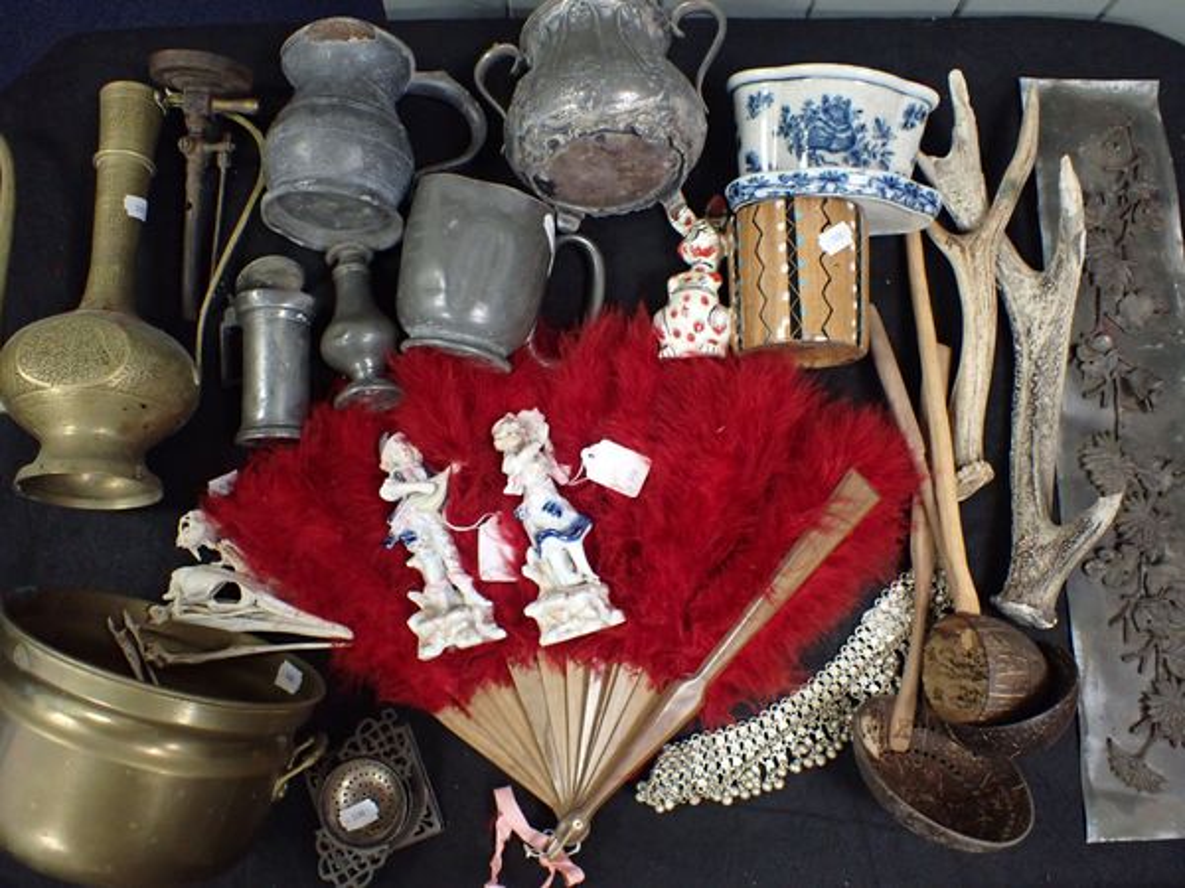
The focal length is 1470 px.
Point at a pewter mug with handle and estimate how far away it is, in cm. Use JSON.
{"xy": [350, 135], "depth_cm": 98.7}
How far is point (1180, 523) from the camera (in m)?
1.04
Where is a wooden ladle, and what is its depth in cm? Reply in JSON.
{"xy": [964, 636], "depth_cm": 97.4}
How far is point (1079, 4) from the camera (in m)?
1.14
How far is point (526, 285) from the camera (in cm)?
99.4
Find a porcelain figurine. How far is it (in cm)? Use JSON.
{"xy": [552, 533], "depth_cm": 97.2}
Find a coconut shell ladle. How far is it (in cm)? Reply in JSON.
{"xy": [923, 744], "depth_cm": 102.6}
